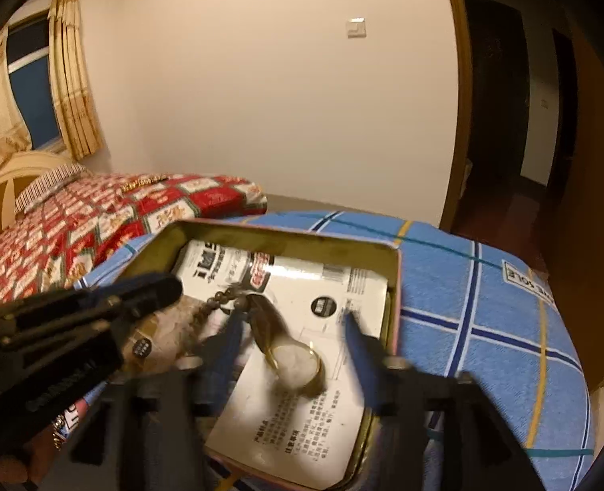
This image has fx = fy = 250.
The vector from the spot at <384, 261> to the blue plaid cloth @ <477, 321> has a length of 88 mm.
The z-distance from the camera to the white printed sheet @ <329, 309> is 172 mm.
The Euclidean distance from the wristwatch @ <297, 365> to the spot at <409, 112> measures 1113 mm.
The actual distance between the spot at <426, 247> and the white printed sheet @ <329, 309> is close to 111 mm.
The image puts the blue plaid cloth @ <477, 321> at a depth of 140 mm.
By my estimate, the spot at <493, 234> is 1330 mm from the camera.
